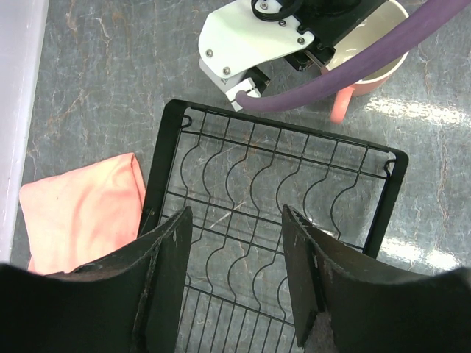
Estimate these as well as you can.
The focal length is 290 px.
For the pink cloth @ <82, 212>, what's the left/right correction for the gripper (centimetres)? Left 24.3 centimetres.
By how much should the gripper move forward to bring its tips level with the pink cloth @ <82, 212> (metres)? Around 0.163 metres.
